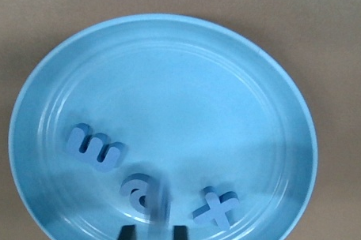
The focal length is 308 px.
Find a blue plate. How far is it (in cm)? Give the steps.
Location: (157, 73)
Opposite edges: (13, 178), (311, 116)
Span in the image = sqrt((311 - 13)^2 + (178 - 116)^2) = 304 px
Real span ≈ 19.2 cm
Distance from the camera = focal length * real span / span in the image = 308 * 19.2 / 304 = 19.5 cm
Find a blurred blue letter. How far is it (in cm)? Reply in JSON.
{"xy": [159, 207], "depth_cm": 22.8}
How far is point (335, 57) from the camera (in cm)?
18.9
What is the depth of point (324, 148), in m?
0.212
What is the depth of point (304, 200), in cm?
19.8
